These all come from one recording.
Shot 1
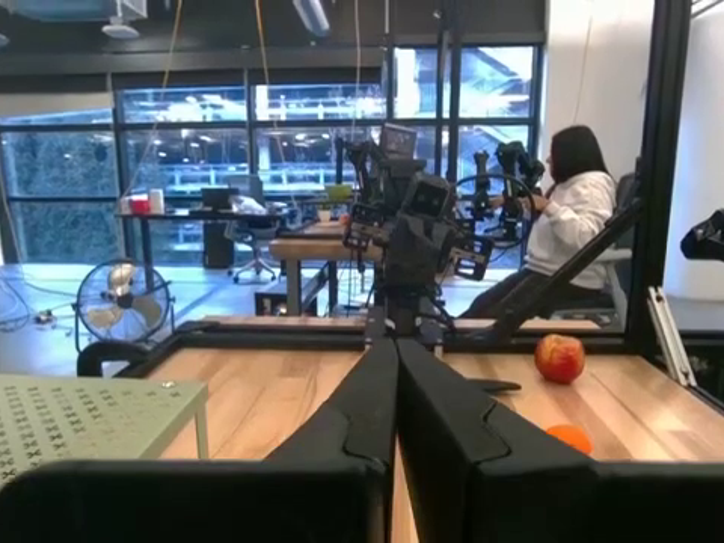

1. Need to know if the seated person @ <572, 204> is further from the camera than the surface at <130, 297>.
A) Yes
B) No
B) No
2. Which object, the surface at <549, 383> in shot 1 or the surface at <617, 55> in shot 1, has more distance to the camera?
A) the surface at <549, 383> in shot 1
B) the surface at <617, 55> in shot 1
B) the surface at <617, 55> in shot 1
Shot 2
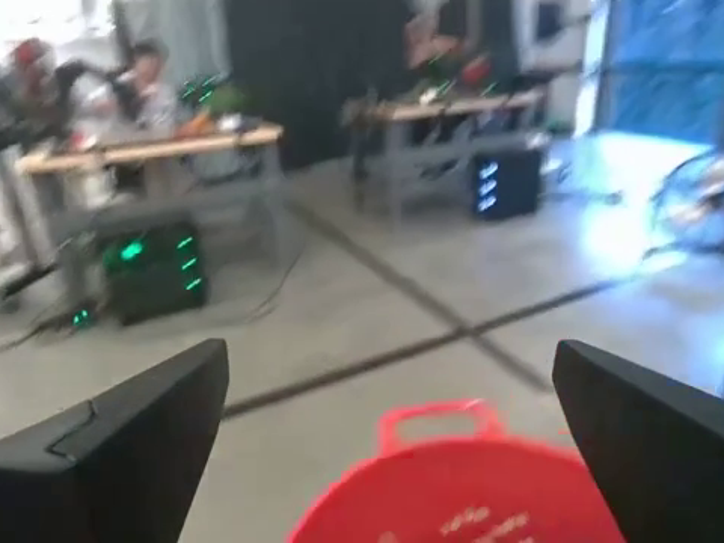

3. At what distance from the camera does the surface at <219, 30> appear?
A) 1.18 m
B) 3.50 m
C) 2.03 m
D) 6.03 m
B) 3.50 m
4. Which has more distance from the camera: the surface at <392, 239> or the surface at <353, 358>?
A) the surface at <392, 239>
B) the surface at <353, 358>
A) the surface at <392, 239>
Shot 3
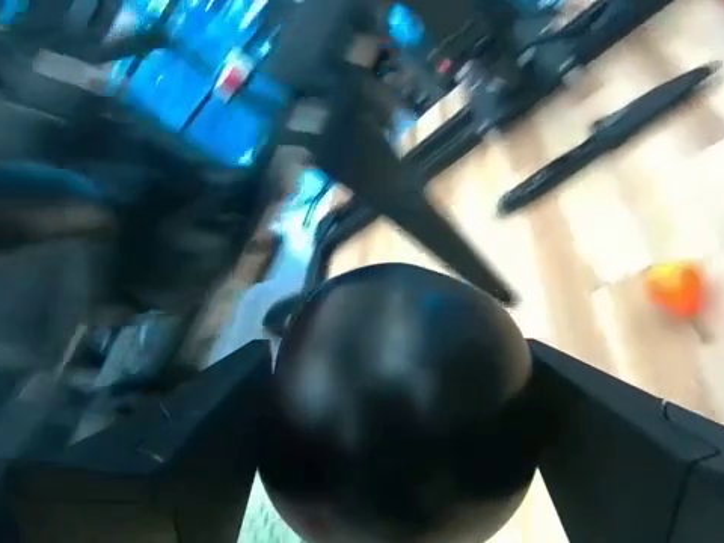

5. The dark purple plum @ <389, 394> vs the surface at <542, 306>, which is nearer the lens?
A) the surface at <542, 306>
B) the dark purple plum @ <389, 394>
B) the dark purple plum @ <389, 394>
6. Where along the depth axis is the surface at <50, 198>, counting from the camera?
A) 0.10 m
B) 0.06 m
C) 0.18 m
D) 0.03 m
A) 0.10 m
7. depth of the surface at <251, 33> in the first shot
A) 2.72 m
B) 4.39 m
B) 4.39 m
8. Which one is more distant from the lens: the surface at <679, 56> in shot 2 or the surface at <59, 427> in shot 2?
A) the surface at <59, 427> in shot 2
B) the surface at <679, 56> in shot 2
B) the surface at <679, 56> in shot 2
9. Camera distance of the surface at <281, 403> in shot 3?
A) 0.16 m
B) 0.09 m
B) 0.09 m
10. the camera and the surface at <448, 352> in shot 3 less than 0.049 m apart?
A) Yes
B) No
B) No
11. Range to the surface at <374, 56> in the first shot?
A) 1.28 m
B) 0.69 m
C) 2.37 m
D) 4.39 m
D) 4.39 m
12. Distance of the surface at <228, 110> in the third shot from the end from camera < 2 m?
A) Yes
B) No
B) No
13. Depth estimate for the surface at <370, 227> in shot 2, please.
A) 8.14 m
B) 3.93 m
B) 3.93 m
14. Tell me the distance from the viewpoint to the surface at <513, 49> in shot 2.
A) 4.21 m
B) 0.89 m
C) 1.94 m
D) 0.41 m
A) 4.21 m
